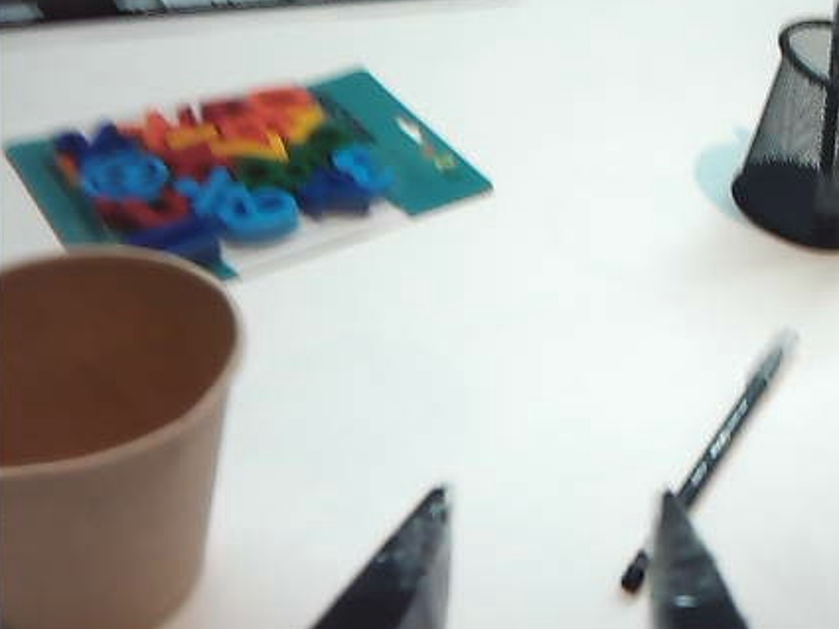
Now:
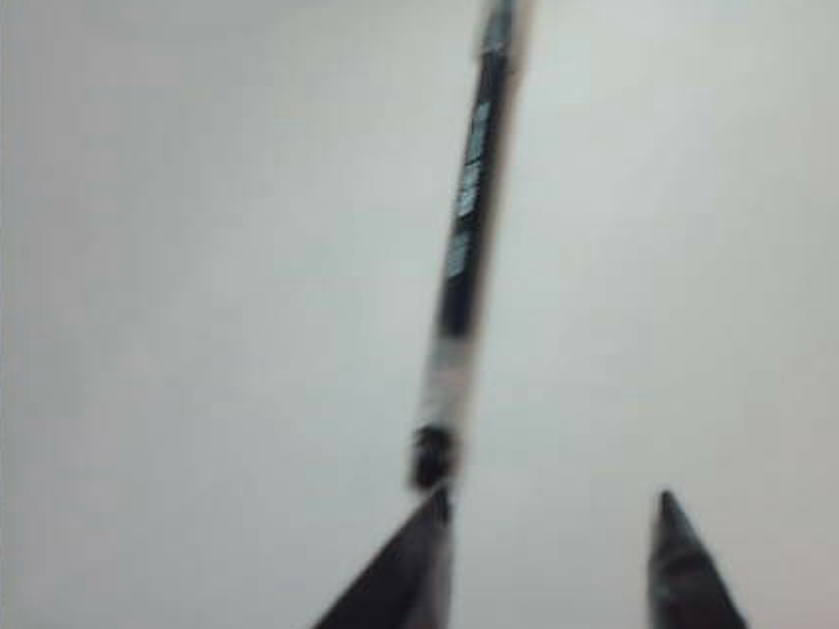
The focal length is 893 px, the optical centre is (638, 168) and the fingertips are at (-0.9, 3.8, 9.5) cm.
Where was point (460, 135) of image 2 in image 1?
[725, 412]
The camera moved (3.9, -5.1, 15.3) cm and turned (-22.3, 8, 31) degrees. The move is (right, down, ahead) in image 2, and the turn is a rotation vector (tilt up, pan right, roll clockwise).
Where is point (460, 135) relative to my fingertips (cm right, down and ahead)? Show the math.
Same point in image 1: (725, 412)
Lens distortion: small
Corrected for the turn = (725, 412) rotated by (22.3, -8, -31) degrees = (622, 29)
Parallax in x = 622 − 460 = 162 px
Pixels from centre = 622 − 638 = -16 px
Depth = (focal length × move right − pixels from centre × move ahead) ÷ parallax = (893 × 3.9 − (-16) × 15.3) ÷ 162 = (3482.7 − (-244.8)) ÷ 162 = 3727.5 ÷ 162 = 23.0 cm
Right of the camera = (x − centre x) × depth ÷ focal length = (460 − 638) × 23.0 ÷ 893 = -4.6 cm
Down from the camera = (y − centre y) × depth ÷ focal length = (135 − 168) × 23.0 ÷ 893 = -0.8 cm
Offset = (right, down, depth) − fingertips = (-4.6, -0.8, 23.0) − (-0.9, 3.8, 9.5) = (-3.7, -4.6, 13.5) cm
Between the fingers? no
